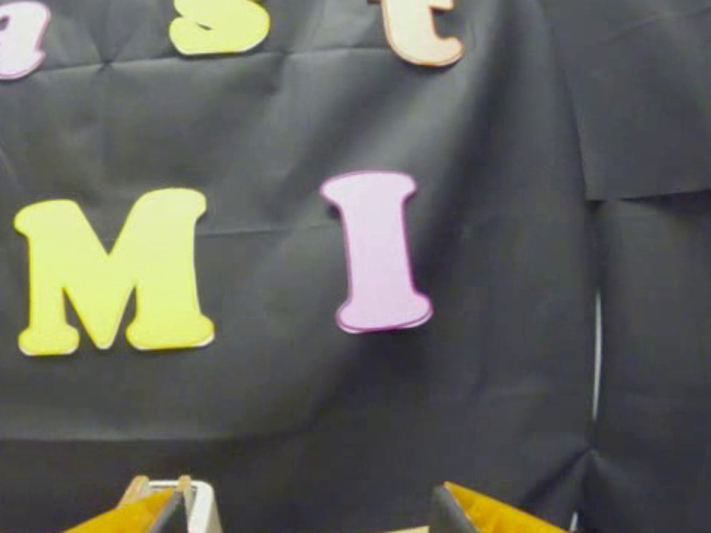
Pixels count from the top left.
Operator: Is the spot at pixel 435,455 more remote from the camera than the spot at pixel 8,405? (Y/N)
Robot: Y
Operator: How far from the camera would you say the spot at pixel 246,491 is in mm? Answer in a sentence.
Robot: I'd say 746 millimeters.
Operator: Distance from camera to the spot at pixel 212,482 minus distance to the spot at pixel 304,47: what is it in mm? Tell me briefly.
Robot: Around -168 millimeters, I think.
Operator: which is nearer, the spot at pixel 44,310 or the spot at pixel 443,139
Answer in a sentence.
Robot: The nearer one is the spot at pixel 44,310.
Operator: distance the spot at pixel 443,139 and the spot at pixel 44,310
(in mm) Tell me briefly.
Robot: Just about 820 millimeters.
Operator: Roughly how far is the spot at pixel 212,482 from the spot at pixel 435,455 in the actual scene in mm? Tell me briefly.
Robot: Roughly 414 millimeters in a straight line.
